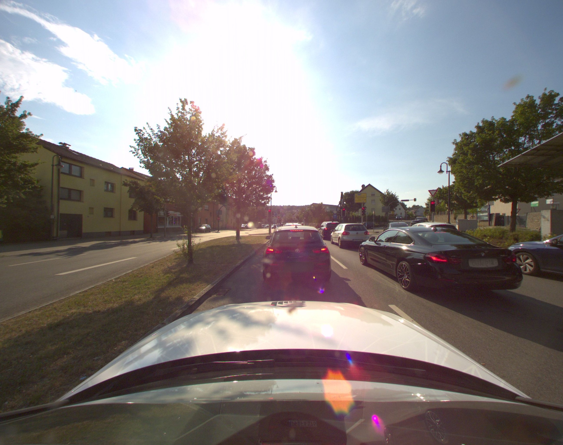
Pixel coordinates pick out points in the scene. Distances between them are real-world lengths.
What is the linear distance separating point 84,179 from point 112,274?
65.4 ft

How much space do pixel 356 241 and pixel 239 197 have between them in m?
8.90

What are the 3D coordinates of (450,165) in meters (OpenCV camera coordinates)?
(12.15, -4.05, 15.48)

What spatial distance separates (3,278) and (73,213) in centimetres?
1676

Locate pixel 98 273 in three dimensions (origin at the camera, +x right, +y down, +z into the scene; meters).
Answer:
(-5.88, 1.61, 6.64)

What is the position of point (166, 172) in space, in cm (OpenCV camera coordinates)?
(-354, -142, 624)

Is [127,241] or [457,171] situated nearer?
[457,171]

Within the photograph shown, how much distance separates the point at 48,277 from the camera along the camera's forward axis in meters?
6.16

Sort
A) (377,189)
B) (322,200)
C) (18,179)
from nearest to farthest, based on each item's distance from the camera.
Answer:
(18,179) → (322,200) → (377,189)

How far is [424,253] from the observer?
13.6ft

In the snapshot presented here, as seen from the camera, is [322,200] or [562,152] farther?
[322,200]

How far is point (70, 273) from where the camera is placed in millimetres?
6667

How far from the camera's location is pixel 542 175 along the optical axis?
11.6m

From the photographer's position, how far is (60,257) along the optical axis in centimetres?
1025

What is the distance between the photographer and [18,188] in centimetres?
1184

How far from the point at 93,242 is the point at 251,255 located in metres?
16.7

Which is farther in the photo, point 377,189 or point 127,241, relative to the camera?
point 377,189

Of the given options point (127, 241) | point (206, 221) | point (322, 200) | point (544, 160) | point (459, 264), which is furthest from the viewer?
point (322, 200)

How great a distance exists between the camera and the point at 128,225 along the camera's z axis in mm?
25472

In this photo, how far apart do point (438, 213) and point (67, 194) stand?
269 ft

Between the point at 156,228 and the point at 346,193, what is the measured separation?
4320 centimetres

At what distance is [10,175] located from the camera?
11.4 m

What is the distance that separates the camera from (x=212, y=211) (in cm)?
5291
